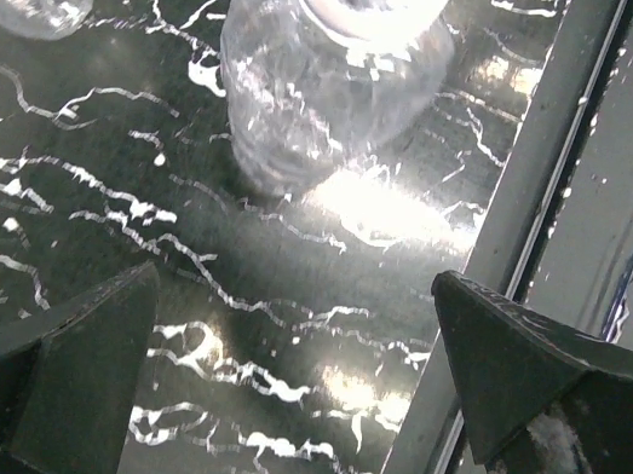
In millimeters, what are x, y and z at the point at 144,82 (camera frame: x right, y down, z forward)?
(-100, -90, 268)

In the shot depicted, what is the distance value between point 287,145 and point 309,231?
0.149 metres

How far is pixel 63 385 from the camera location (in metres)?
0.092

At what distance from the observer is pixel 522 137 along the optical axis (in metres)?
0.309

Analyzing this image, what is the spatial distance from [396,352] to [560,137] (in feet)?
0.590

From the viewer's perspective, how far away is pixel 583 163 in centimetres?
30.5

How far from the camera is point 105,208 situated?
10.52 inches

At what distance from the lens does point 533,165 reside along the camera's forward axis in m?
0.313

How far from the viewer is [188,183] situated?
273 millimetres

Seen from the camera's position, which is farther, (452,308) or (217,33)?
(217,33)

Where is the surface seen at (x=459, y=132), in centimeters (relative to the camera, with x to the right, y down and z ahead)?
(8.9, -6.6, 29.5)

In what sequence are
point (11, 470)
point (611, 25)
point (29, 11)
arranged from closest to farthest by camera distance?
point (11, 470), point (29, 11), point (611, 25)

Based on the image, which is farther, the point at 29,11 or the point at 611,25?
the point at 611,25

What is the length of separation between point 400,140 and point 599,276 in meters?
0.158

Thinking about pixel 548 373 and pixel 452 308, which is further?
pixel 452 308

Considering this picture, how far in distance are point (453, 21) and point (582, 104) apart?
0.106 meters

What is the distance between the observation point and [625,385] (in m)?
0.067

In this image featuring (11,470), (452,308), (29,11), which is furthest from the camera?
(29,11)

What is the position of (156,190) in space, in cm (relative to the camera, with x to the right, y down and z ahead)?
(-9.3, -2.7, 27.1)

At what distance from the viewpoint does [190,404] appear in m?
0.277

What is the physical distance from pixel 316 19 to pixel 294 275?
0.202m

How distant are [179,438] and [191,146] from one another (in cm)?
17.1

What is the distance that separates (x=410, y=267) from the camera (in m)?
0.293
